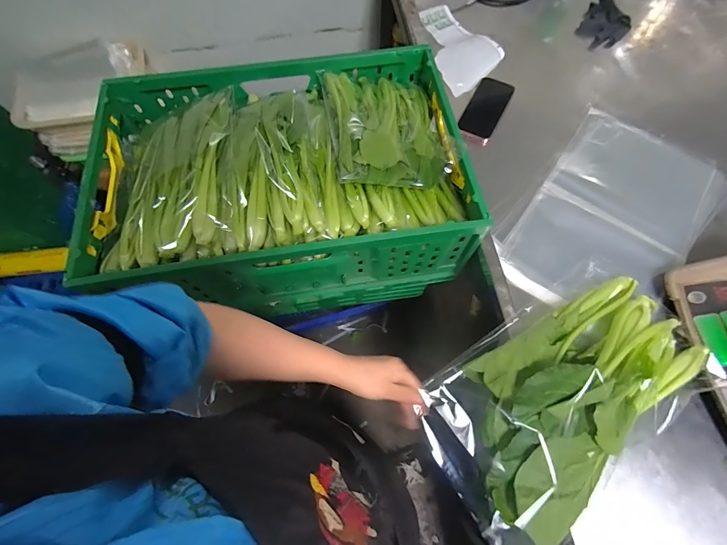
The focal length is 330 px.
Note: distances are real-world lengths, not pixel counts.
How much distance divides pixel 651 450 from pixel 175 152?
2.745 ft

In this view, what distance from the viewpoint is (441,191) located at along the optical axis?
22.63 inches

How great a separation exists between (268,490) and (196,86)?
2.278ft

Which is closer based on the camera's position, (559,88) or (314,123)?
(314,123)

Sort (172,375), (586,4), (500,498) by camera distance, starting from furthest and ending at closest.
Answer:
1. (586,4)
2. (500,498)
3. (172,375)

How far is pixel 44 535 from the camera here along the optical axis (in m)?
0.116

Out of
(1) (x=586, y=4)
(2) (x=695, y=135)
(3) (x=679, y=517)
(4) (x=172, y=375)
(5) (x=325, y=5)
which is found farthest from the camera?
(5) (x=325, y=5)

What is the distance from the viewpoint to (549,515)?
1.256ft

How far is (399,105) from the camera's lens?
602 millimetres

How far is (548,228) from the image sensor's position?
583 mm

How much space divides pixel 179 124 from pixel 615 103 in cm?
87.2

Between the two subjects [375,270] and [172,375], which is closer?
[172,375]

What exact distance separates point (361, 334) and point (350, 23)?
1.322 metres

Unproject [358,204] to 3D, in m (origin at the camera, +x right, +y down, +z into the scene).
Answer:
(-0.008, -0.104, 0.506)

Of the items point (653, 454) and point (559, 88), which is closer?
point (653, 454)

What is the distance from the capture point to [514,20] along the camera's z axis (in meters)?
0.781

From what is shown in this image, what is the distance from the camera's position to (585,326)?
0.496m

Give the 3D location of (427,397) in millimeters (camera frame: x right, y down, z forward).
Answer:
(84, 164, 438)

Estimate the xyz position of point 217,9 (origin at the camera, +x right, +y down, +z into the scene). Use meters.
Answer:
(-0.616, -1.108, 1.402)

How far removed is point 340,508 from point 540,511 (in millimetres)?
280

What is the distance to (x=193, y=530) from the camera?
0.136 meters

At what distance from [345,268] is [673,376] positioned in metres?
0.493

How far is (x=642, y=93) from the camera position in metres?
0.709
